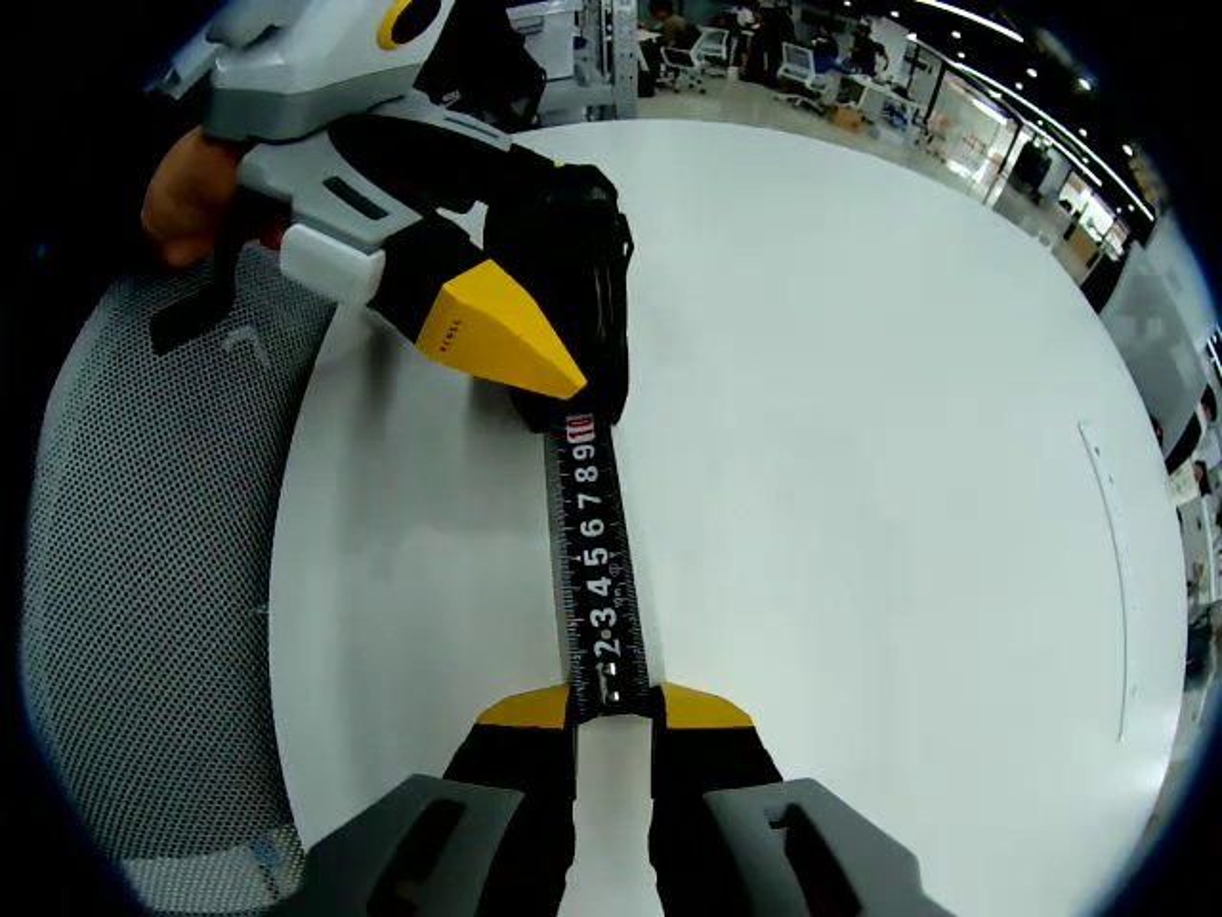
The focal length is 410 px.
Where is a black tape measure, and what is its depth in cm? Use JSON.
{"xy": [608, 677], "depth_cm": 10.8}
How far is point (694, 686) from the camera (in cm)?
12.5
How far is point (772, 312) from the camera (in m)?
0.18
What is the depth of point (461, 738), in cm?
11.7
